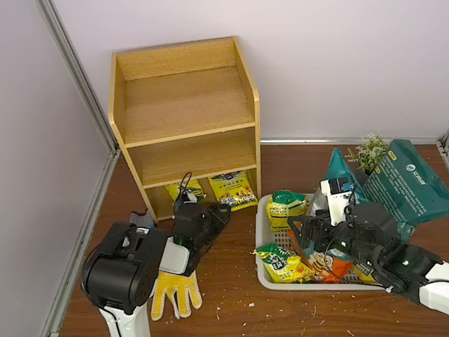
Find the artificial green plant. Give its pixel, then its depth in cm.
(368, 155), 96.8 cm
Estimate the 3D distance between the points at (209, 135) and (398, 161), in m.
0.449
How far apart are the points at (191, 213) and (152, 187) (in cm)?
15.8
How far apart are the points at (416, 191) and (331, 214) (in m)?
0.216
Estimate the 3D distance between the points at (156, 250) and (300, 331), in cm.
45.8
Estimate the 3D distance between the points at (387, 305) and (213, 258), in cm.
46.7
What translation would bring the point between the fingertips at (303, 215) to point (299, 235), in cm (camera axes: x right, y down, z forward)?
-1.7, 3.4, -6.8
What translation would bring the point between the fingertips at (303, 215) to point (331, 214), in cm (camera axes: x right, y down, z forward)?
4.1, -1.2, -9.2
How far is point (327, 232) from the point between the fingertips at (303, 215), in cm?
10.3
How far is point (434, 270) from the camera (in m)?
0.549
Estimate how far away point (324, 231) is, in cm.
67.6
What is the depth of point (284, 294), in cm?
89.2
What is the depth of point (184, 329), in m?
0.845
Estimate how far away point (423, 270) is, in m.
0.554
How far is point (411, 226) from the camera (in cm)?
79.8
